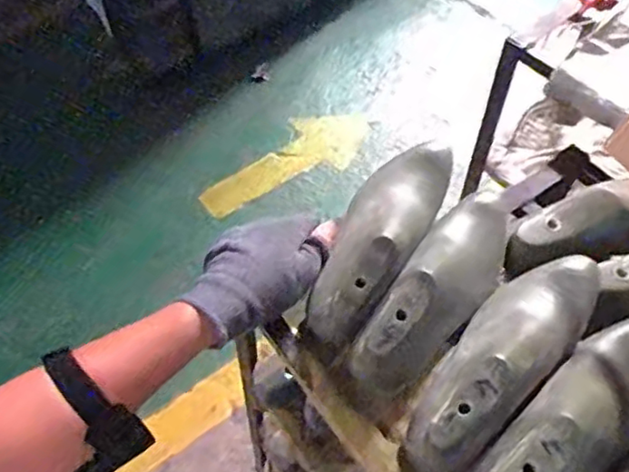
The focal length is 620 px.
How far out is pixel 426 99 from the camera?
2200 mm

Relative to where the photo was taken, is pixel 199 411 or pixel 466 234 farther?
pixel 199 411

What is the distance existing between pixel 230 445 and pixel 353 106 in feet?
3.996

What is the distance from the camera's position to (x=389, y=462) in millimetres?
508

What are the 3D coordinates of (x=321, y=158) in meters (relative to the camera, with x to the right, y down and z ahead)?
(0.023, -0.252, 2.019)

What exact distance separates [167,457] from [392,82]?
1472mm

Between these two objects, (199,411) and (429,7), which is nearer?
(199,411)

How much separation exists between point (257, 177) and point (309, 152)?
0.643 ft

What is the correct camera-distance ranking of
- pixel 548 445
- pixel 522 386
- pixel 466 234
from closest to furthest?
pixel 548 445
pixel 522 386
pixel 466 234

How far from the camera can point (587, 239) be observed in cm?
60.0

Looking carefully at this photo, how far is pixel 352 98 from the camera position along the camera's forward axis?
221.0 centimetres

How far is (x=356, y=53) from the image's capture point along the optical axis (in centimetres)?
234.4

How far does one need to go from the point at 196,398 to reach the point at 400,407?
1140 millimetres

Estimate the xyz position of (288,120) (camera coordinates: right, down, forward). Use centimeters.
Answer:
(-8.9, -39.2, 210.7)

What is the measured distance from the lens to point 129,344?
49.4 cm

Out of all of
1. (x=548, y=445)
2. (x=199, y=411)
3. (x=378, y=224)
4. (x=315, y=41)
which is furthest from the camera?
(x=315, y=41)

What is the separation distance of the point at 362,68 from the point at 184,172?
2.587ft

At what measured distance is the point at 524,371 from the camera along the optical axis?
0.471m

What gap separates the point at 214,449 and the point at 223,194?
77.7 cm

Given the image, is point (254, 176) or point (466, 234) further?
point (254, 176)

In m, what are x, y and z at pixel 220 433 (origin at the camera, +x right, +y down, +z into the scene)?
(-0.231, 0.483, 1.538)

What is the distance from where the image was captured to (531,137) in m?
0.971

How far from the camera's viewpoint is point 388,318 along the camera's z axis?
19.30 inches
